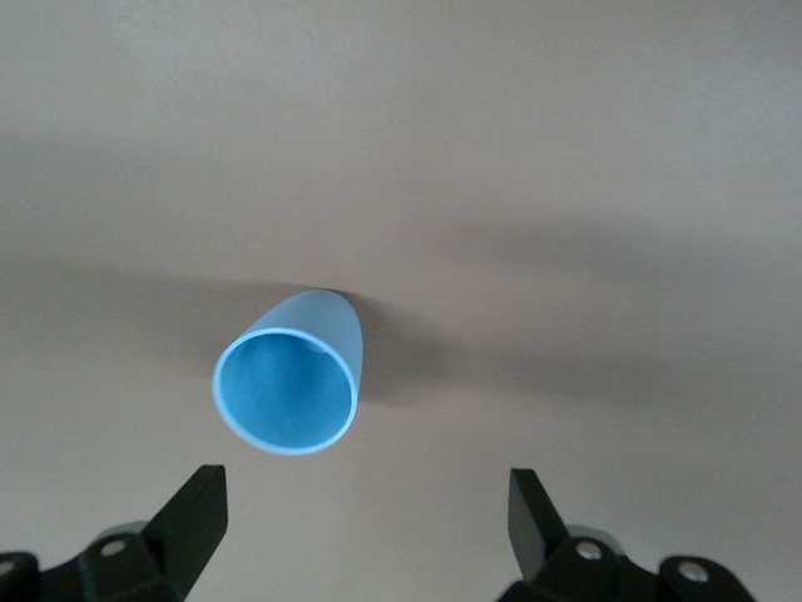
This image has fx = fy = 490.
From the end effector fingertips to the cup it is 178mm.
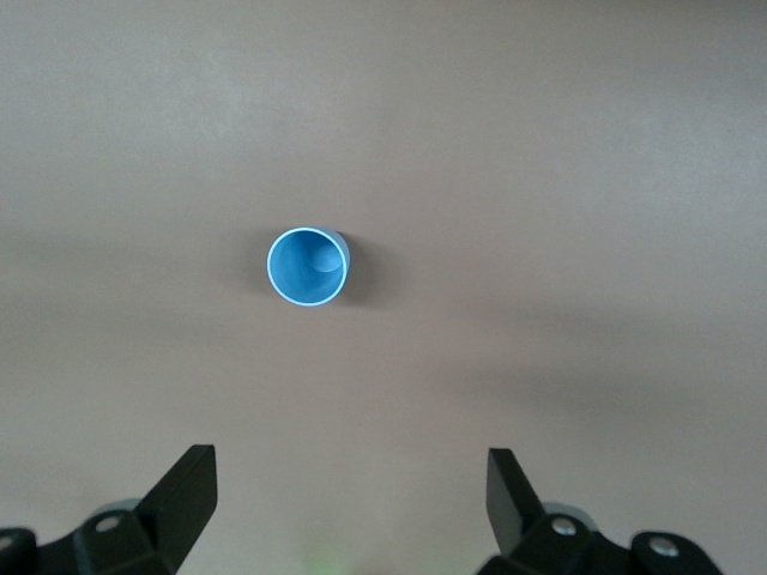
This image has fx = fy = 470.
From the end effector fingertips to the cup it is 408mm.
